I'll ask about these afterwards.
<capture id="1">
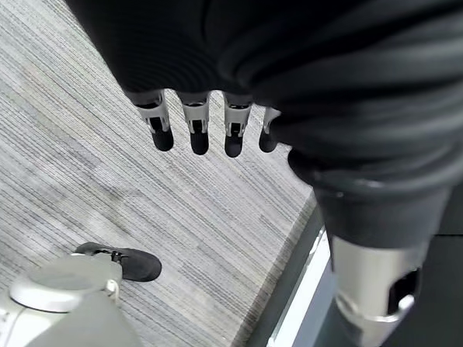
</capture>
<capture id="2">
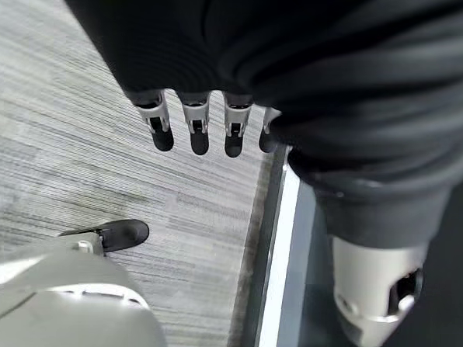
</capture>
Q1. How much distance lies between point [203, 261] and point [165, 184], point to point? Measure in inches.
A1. 9.0

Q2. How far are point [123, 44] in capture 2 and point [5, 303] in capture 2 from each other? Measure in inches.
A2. 5.1

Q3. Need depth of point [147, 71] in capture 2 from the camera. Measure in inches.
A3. 3.4

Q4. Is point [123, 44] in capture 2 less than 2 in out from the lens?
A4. nope

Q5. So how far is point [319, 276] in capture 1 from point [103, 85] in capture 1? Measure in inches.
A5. 28.1

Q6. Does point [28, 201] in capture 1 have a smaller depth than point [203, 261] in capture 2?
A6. yep

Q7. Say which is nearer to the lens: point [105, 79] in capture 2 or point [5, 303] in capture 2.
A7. point [5, 303] in capture 2

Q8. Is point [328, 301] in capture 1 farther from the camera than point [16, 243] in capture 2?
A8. yep

